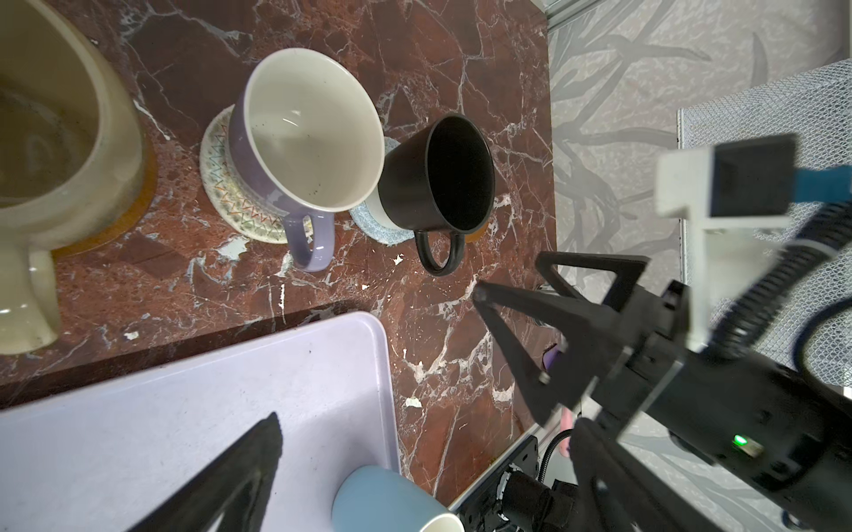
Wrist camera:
(1) up or down, end-effector frame, gripper line to the light blue cup at [380, 503], how far
Solution: down: 188 millimetres
(2) The grey-blue coaster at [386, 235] — how far ahead of the fingertips along the approach axis?
Solution: 234 millimetres
(3) lateral/vertical alignment correction for the black cup at [427, 207]
Solution: right: 3 millimetres, then up: 22 millimetres
(4) Can you tell me the distance from the gripper's fingers to the beige cup at [72, 139]?
Solution: 232 millimetres
(5) How far forward along the approach axis does the light blue cup at [380, 503] sit relative to the gripper's fingertips?
Solution: 74 millimetres
(6) Along the gripper's pointing direction, how far is the fingertip plane from the black cup at [427, 207]?
Solution: 160 millimetres
(7) Which way, and how far, should the hand shift sideways to be centered on the grey-blue coaster?
Solution: left: 40 millimetres
